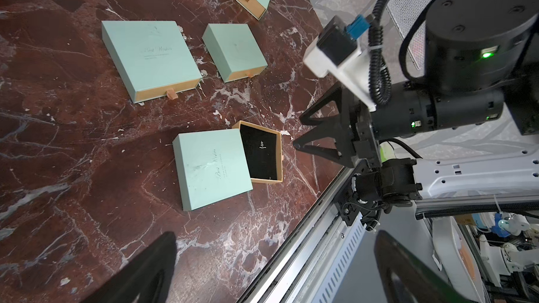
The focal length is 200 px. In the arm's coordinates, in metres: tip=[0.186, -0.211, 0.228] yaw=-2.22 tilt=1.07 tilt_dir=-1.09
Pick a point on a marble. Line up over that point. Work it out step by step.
Marble: at (86, 191)
Going straight down, the gripper lands at: (169, 236)
Gap right in the image: about -0.093 m
Gap up in the image: about 0.043 m
Image right, in the arm's axes = (cos(yaw), sin(yaw)) = (cos(-2.22), sin(-2.22)) = (-0.605, -0.797)
Image up, in the arm's axes = (-sin(yaw), cos(yaw)) = (0.797, -0.605)
Move = gap right * image right + gap up * image up = -0.093 * (-0.605, -0.797) + 0.043 * (0.797, -0.605) = (0.091, 0.048) m
New position = tip + move = (0.186, -0.211) + (0.091, 0.048) = (0.277, -0.163) m
Length of the move = sqrt(0.091^2 + 0.048^2) = 0.103 m
Lined up before moving (within 0.02 m)? 0.103 >= 0.02, so no
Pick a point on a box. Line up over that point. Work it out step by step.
Box: at (151, 56)
Going straight down, the gripper lands at: (169, 236)
Gap right in the image: about -0.074 m
Gap up in the image: about 0.204 m
Image right, in the arm's axes = (cos(yaw), sin(yaw)) = (cos(-2.22), sin(-2.22)) = (-0.605, -0.797)
Image up, in the arm's axes = (-sin(yaw), cos(yaw)) = (0.797, -0.605)
Move = gap right * image right + gap up * image up = -0.074 * (-0.605, -0.797) + 0.204 * (0.797, -0.605) = (0.207, -0.064) m
New position = tip + move = (0.186, -0.211) + (0.207, -0.064) = (0.393, -0.275) m
Length of the move = sqrt(0.207^2 + (-0.064)^2) = 0.217 m
Lined up before moving (within 0.02 m)? 0.217 >= 0.02, so no
